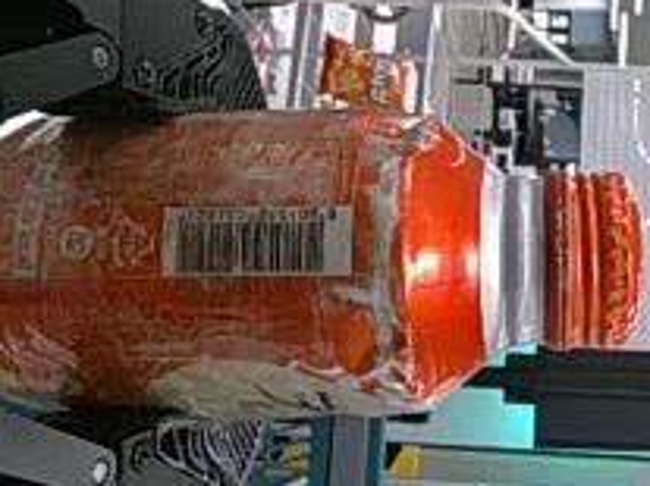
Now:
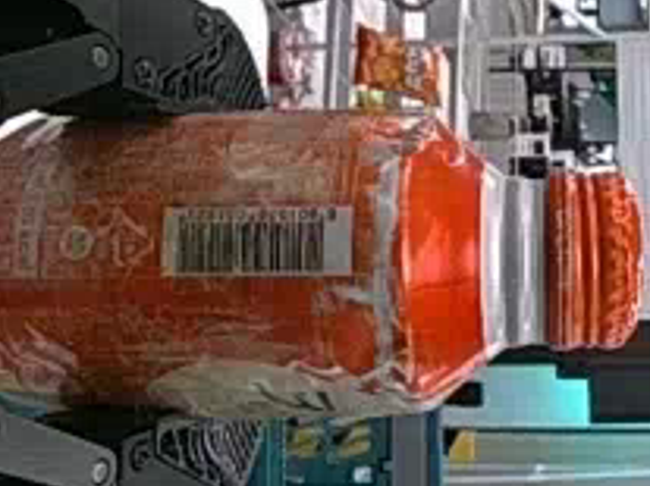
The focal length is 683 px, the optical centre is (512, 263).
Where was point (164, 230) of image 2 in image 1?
moved
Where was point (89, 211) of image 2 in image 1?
moved
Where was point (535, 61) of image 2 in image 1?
[503, 75]
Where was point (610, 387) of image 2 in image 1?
[558, 413]
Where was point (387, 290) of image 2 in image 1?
moved
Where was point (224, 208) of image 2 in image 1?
moved
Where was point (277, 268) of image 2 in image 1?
moved
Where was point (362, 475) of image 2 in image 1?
out of view
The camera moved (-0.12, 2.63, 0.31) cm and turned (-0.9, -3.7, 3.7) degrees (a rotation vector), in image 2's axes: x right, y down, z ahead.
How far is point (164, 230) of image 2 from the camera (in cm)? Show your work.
Match in image 1: it moved, so can't triangulate
Estimated depth ≈ 13.0 cm
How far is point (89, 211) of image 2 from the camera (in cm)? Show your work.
Match in image 1: it moved, so can't triangulate
Estimated depth ≈ 13.3 cm
